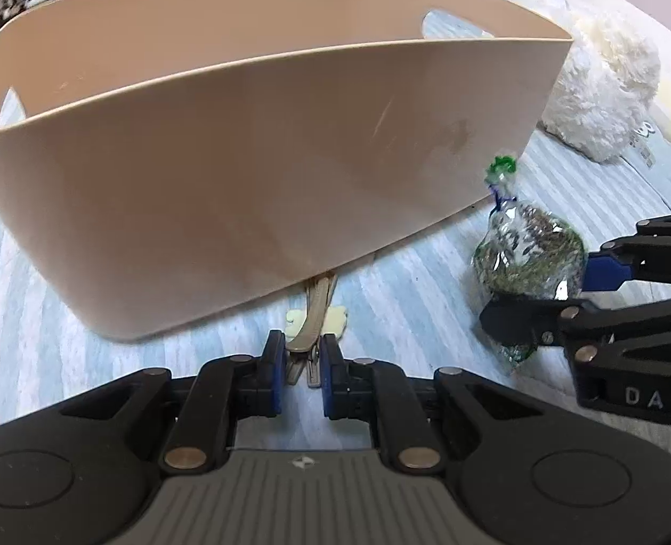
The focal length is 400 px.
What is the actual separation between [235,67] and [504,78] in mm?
114

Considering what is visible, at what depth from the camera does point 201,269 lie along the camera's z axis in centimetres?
13.3

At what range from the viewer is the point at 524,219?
15.7cm

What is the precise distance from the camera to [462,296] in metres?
0.195

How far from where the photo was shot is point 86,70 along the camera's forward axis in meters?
0.200

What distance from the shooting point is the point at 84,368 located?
5.59 inches

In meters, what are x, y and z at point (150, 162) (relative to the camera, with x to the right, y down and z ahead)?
(-0.045, -0.027, 0.088)

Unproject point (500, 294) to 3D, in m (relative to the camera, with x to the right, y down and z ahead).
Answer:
(0.070, 0.010, 0.159)

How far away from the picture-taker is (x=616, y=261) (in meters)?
0.144

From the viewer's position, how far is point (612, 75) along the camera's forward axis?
0.255 meters

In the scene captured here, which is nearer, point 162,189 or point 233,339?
point 162,189

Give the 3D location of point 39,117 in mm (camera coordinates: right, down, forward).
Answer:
(-63, -32, 63)

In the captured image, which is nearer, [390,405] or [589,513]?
[589,513]

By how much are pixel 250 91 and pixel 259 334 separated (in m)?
0.108

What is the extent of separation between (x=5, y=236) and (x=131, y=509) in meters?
0.211

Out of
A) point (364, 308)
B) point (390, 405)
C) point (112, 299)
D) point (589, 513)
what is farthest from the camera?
point (364, 308)

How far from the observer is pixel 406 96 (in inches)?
4.54

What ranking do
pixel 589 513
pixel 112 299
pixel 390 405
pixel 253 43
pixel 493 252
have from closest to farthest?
pixel 589 513 → pixel 390 405 → pixel 112 299 → pixel 493 252 → pixel 253 43

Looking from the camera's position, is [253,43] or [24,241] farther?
[253,43]

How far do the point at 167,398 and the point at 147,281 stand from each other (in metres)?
0.052

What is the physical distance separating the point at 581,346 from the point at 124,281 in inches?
5.93

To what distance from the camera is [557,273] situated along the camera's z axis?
0.145 metres

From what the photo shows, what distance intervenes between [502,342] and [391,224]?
0.238ft
